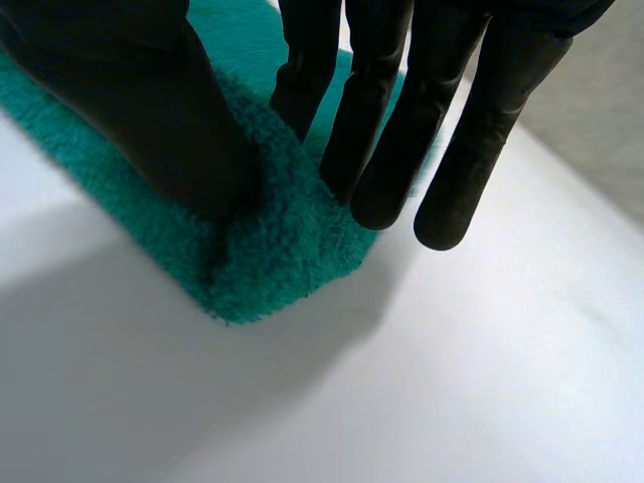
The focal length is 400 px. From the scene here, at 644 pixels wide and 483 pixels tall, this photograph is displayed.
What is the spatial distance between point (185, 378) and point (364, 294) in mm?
74

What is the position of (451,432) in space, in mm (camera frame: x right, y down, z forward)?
(45, 66, 134)

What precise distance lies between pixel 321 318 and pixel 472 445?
0.221 feet

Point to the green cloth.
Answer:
(283, 253)

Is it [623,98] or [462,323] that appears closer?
[462,323]

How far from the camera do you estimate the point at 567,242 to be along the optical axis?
0.32m

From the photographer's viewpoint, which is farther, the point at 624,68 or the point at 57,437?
the point at 624,68

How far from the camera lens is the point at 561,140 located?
56.0cm

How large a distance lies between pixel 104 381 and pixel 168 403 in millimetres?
16

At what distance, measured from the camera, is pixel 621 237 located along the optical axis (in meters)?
0.43

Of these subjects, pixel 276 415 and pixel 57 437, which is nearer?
pixel 57 437

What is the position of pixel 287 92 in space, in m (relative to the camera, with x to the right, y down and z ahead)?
(-0.011, -0.052, 0.141)

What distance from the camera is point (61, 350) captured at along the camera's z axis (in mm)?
96

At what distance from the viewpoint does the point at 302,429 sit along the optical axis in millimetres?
108

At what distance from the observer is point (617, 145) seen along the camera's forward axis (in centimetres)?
52.8

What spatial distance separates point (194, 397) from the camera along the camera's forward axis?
0.339ft

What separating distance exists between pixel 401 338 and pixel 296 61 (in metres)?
0.11

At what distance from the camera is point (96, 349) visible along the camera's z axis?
0.10 m
